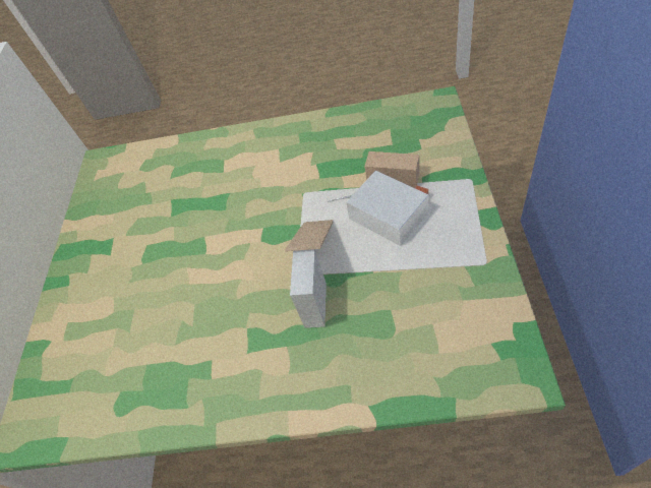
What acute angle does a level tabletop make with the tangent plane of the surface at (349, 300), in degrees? 0°
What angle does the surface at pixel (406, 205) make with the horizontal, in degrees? 0°
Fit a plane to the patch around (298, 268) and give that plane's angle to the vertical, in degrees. 90°
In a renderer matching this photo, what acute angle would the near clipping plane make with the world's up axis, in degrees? 53°
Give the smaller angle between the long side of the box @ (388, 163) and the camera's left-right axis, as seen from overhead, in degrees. 15°
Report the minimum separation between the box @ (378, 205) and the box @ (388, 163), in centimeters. 0.8 cm
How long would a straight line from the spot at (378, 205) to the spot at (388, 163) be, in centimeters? 12.4 cm
